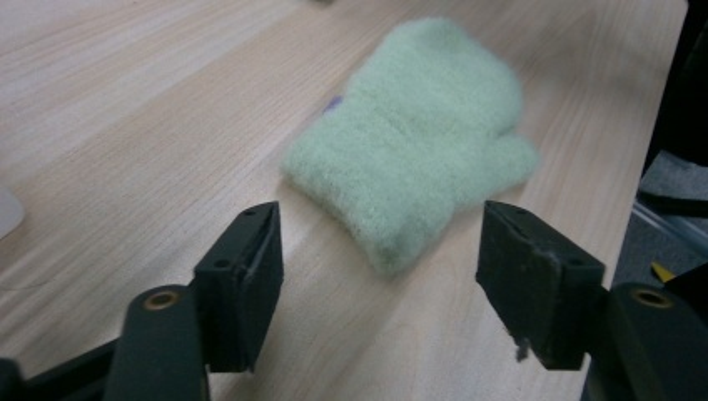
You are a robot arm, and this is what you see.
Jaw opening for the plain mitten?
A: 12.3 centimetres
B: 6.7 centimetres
B
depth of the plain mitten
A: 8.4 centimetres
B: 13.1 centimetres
B
